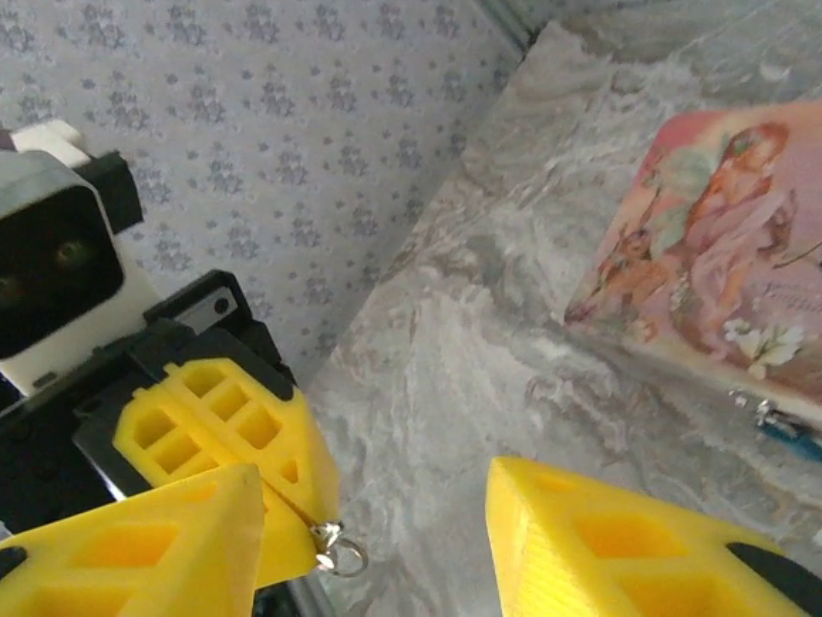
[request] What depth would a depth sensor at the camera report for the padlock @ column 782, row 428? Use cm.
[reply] Approx. 28.9 centimeters.
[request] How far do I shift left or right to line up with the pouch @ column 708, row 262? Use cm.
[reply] 19.7 centimeters to the right.
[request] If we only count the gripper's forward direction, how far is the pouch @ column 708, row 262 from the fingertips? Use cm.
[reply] Approx. 22.6 centimeters.
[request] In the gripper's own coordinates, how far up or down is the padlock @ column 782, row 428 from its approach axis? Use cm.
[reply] 12.7 centimeters down.
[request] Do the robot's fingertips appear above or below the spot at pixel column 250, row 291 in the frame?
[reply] Below.
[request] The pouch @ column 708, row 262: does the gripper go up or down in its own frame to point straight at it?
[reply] Down.
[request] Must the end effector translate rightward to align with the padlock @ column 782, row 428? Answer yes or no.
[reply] Yes.
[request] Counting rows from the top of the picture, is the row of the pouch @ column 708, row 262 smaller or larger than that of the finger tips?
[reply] Smaller.
